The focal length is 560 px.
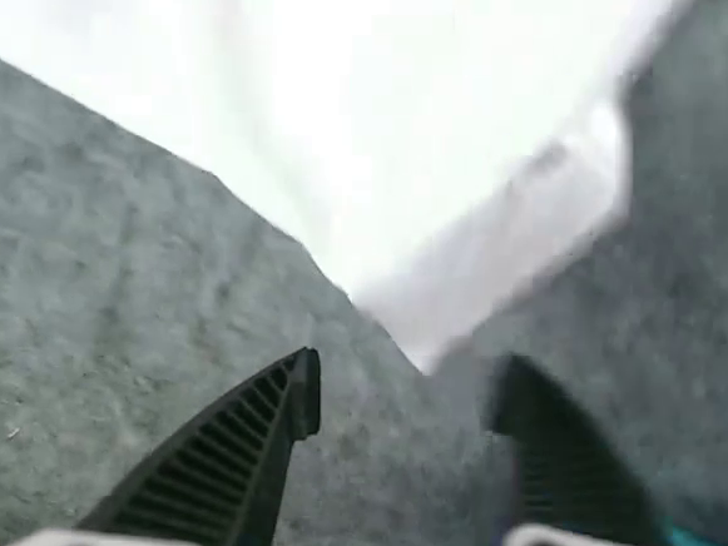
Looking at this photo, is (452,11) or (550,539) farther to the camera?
(452,11)

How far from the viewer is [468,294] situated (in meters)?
0.16

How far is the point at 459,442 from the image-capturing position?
0.18 m

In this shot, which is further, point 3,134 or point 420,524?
point 420,524

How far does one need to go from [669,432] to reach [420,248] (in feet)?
0.33

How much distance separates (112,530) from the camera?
7.7 cm

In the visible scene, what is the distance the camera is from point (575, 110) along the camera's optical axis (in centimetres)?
13.2

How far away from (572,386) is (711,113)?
0.08 meters

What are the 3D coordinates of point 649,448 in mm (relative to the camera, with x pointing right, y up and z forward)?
(90, -56, 179)

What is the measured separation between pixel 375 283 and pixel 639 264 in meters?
0.07

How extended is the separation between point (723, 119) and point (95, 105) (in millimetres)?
149

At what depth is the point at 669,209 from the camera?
0.463 ft

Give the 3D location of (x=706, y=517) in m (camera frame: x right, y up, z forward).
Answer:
(0.116, -0.083, 0.191)

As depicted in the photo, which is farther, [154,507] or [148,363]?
[148,363]

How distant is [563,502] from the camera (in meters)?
0.08

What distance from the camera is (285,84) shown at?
0.441ft

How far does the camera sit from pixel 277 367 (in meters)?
0.12

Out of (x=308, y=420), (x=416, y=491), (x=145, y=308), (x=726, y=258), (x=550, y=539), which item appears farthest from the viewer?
(x=416, y=491)

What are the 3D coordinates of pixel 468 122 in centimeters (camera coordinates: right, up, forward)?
(2.5, 3.6, 13.5)

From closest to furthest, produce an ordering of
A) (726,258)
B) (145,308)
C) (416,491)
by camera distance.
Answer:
(726,258) < (145,308) < (416,491)

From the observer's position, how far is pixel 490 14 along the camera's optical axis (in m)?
0.12

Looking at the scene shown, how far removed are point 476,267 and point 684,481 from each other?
10.6 cm

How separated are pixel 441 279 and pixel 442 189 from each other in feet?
0.09
